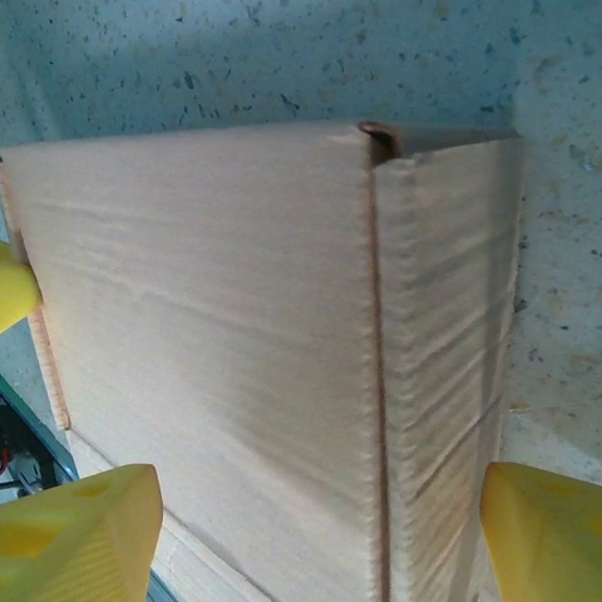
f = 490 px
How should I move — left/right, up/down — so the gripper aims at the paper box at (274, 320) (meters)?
0.008 m to the left and 0.032 m up
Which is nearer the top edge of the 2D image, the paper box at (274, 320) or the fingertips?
the paper box at (274, 320)
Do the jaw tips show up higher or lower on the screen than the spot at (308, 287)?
lower
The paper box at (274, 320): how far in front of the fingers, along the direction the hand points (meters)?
0.008 m
